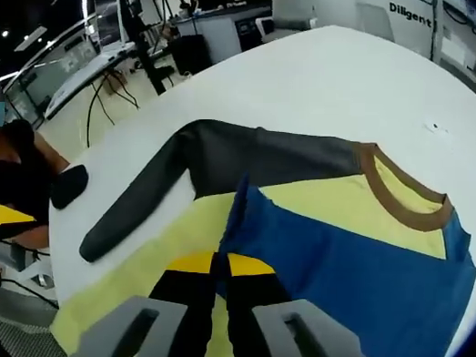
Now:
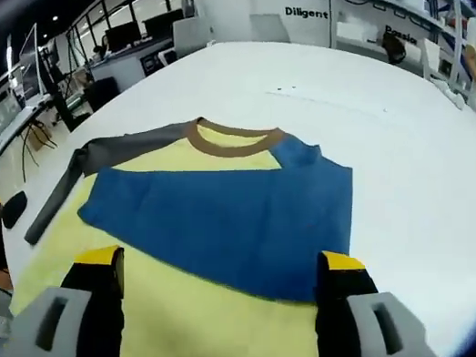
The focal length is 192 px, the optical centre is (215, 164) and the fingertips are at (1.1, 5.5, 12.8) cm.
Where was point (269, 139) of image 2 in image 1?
[443, 212]
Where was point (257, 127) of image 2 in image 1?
[430, 186]
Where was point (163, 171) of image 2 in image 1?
[338, 230]
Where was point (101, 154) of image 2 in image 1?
[219, 151]
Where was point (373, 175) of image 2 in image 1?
out of view
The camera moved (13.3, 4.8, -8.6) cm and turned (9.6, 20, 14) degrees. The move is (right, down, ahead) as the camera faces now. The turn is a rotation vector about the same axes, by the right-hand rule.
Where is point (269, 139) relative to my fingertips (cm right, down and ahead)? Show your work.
In image 1: (443, 212)
Lens distortion: too large to triangulate
Depth: about 24.2 cm
Right of the camera: about 7.1 cm
Down from the camera: about -3.3 cm
Offset = (right, down, depth) - fingertips = (7.1, -3.3, 24.2) - (1.1, 5.5, 12.8) = (6.0, -8.8, 11.4) cm
Would closing now pinch that exact spot? no
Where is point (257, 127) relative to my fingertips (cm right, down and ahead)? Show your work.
In image 1: (430, 186)
Lens distortion: too large to triangulate
Depth: about 27.4 cm
Right of the camera: about 6.2 cm
Down from the camera: about -5.4 cm
Offset = (right, down, depth) - fingertips = (6.2, -5.4, 27.4) - (1.1, 5.5, 12.8) = (5.1, -10.9, 14.6) cm
Would closing now pinch that exact spot? no
